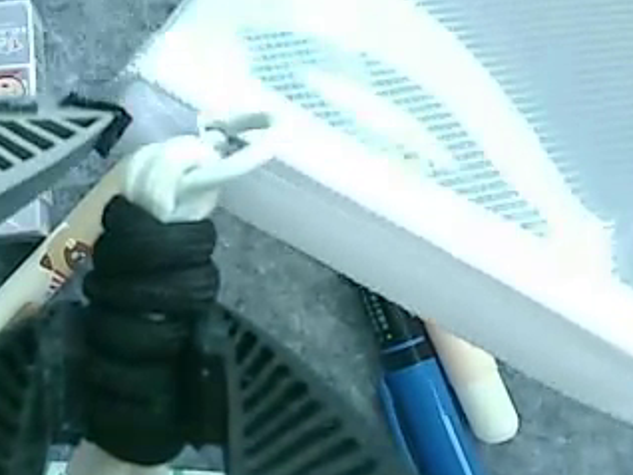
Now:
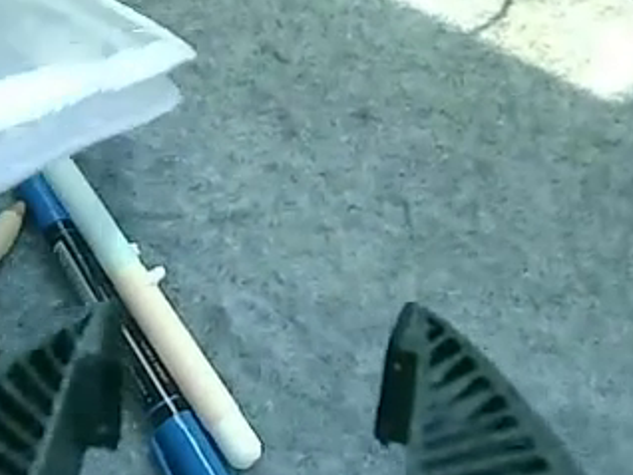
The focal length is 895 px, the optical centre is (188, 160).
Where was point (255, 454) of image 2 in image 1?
[508, 432]
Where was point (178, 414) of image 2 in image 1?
[419, 362]
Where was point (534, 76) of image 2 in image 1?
out of view
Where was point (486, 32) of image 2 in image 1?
out of view
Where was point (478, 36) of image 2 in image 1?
out of view
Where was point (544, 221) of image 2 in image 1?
out of view
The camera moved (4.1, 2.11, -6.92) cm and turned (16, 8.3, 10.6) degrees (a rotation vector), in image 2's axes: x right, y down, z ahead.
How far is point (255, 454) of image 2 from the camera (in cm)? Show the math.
Same point in image 1: (508, 432)
Lens distortion: small
Without the rotation = (508, 432) rotated by (-16, -8.3, -10.6) degrees = (469, 655)
Parallax in x = 469 - 255 = 214 px
Pixels from centre = 469 - 188 = 281 px
Depth = (focal length * move right - pixels from centre * move ahead) / parallax = (895 * 4.1 - 281 * (-6.92)) / 214 = (3669.5 - (-1944.52)) / 214 = 5614.02 / 214 = 26.2 cm
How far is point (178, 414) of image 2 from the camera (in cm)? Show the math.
Same point in image 1: (419, 362)
Lens distortion: small
Without the rotation = (419, 362) rotated by (-16, -8.3, -10.6) degrees = (360, 598)
Parallax in y = 598 - 414 = 184 px
Pixels from centre = 598 - 160 = 438 px
Depth = (focal length * move down - pixels from centre * move ahead) / parallax = (895 * 2.11 - 438 * (-6.92)) / 184 = (1888.45 - (-3030.96)) / 184 = 4919.41 / 184 = 26.7 cm
